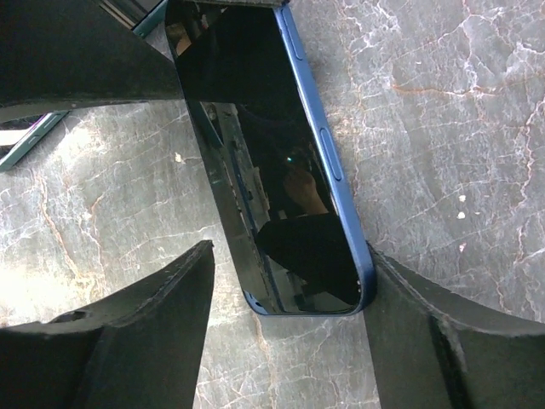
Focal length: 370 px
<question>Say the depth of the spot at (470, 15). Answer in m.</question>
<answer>0.151 metres</answer>
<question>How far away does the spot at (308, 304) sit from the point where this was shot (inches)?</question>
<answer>5.0 inches</answer>
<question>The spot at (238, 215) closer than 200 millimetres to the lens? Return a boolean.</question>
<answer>true</answer>
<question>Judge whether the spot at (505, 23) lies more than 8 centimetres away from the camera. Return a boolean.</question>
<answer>true</answer>
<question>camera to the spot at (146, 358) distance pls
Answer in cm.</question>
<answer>8.1 centimetres</answer>
